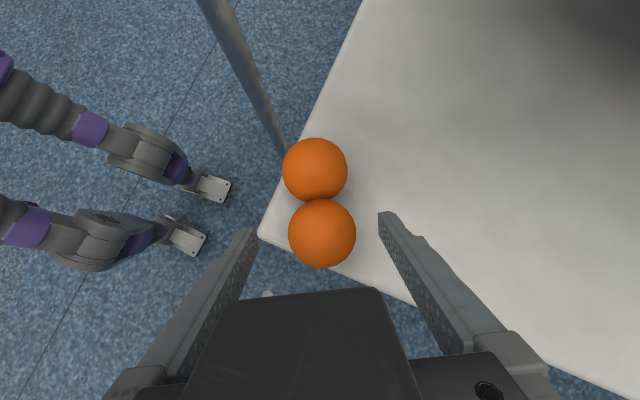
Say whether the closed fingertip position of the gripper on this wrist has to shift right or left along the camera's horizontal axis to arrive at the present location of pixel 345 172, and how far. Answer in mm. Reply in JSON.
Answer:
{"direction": "right", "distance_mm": 24}

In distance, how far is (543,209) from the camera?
0.252 meters

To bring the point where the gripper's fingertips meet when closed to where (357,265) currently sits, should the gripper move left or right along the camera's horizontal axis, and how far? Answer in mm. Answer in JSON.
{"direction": "right", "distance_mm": 39}

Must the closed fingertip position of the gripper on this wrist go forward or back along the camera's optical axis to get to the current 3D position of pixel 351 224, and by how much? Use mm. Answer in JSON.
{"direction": "forward", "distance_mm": 41}

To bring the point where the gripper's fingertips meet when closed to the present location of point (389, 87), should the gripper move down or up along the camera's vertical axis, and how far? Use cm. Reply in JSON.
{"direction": "up", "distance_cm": 14.7}

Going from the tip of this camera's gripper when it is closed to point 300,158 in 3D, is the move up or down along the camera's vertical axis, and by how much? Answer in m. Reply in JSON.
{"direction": "up", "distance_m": 0.055}

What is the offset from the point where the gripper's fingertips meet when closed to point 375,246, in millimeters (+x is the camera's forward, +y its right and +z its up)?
(83, 57, -26)

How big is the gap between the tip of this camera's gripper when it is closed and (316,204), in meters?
0.044

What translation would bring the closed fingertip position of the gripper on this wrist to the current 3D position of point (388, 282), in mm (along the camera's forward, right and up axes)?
(76, 69, -60)

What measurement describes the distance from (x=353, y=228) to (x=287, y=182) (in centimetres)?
7.0

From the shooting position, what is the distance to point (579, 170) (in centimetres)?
25.7

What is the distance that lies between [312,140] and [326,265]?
0.107 meters

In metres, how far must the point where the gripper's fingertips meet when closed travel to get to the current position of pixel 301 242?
0.036

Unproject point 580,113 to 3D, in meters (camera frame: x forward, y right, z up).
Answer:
(0.268, 0.280, 0.093)

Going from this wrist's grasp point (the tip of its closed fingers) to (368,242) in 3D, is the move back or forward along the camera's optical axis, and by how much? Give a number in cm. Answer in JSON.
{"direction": "forward", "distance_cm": 8.4}

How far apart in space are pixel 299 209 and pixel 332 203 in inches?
1.13

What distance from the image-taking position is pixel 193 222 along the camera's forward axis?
90.2 centimetres

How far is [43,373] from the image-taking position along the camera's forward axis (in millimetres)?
827

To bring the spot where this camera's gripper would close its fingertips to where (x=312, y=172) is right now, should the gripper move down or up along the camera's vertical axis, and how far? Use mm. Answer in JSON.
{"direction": "up", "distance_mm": 43}

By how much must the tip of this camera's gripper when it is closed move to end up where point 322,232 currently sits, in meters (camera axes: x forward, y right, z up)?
(0.026, 0.004, -0.005)
